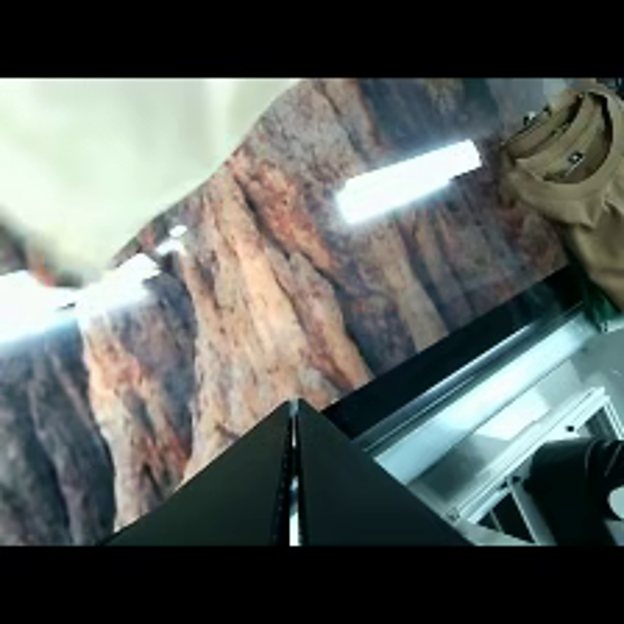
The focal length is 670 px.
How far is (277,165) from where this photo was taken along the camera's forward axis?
0.71 metres

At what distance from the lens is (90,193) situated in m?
0.59

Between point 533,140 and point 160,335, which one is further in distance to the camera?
point 533,140

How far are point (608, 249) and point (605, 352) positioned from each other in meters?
0.14

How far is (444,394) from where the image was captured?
76.3cm

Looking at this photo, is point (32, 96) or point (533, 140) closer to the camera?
point (32, 96)

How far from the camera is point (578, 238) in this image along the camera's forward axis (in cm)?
89.9

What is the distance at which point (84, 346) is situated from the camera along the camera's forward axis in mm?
551

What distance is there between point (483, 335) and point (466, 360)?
4.8 cm

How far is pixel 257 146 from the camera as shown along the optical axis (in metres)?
0.70

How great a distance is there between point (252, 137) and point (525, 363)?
43.7cm

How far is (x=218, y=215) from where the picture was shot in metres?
0.65

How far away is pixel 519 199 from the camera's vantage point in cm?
91.3

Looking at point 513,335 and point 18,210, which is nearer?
point 18,210

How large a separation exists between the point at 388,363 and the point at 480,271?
20.7cm

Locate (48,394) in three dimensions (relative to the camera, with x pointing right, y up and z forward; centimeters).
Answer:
(-19.0, -5.6, 52.6)

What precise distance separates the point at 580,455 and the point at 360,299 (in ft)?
0.95

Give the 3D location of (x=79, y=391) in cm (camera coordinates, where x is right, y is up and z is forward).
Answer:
(-17.0, -5.6, 53.9)

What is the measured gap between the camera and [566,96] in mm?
945

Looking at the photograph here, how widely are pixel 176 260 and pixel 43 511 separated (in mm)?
244

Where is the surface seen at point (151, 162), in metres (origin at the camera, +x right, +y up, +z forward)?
(-0.130, 0.150, 0.627)
